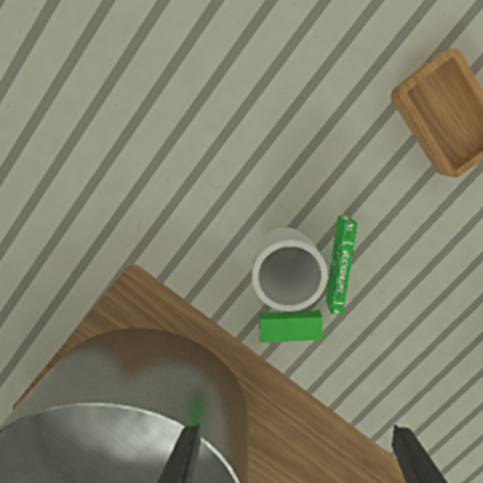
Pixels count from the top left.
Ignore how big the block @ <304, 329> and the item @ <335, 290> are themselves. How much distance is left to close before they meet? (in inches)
0.4 in
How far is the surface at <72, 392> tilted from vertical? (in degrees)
0°
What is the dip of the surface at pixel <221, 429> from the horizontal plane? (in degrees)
90°
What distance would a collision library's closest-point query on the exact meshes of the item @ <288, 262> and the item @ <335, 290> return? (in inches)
0.8 in
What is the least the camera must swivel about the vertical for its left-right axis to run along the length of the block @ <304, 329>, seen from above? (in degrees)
3°
